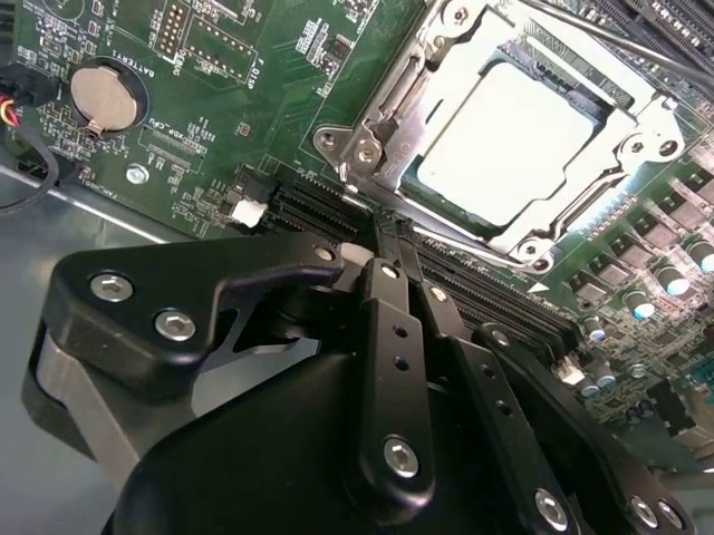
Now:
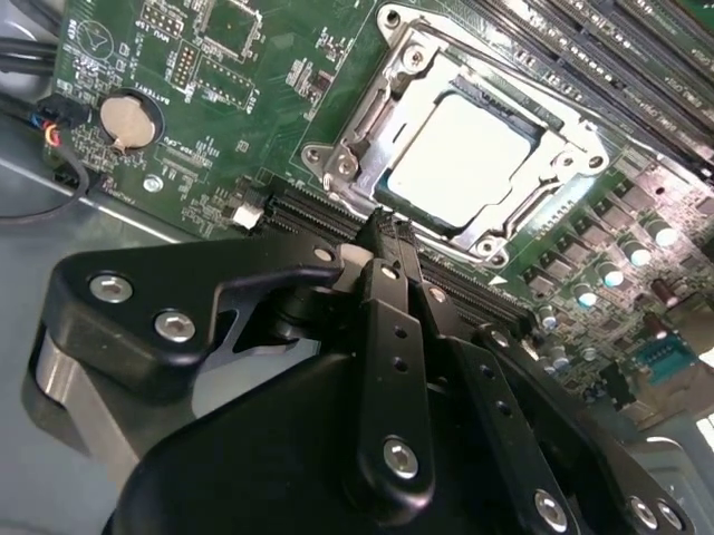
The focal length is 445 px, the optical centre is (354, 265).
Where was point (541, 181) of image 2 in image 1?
[601, 171]
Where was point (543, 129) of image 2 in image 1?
[611, 108]
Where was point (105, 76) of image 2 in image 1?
[75, 42]
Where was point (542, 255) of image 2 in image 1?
[593, 259]
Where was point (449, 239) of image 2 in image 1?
[486, 240]
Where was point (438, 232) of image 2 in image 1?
[474, 232]
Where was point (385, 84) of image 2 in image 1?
[419, 49]
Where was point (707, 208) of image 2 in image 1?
out of view
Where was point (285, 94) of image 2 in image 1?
[294, 64]
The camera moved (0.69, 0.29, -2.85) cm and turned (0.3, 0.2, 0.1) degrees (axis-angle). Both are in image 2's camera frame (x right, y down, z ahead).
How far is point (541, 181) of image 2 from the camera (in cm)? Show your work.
Match in image 1: (601, 171)
Lens distortion: small
With the camera's turn undone = (601, 171) rotated by (-0.3, -0.2, -0.1) degrees = (599, 173)
Disparity in x = 599 - 541 = 58 px
Pixels from centre = 599 - 354 = 245 px
Depth = (focal length * move right - pixels from centre * move ahead) / disparity = (445 * 0.69 - 245 * (-2.85)) / 58 = (307.05 - (-698.25)) / 58 = 1005.3 / 58 = 17.3 cm
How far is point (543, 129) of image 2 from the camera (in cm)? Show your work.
Match in image 1: (611, 108)
Lens distortion: small
With the camera's turn undone = (611, 108) rotated by (-0.3, -0.2, -0.1) degrees = (608, 110)
Disparity in x = 608 - 543 = 65 px
Pixels from centre = 608 - 354 = 254 px
Depth = (focal length * move right - pixels from centre * move ahead) / disparity = (445 * 0.69 - 254 * (-2.85)) / 65 = (307.05 - (-723.9)) / 65 = 1030.95 / 65 = 15.9 cm
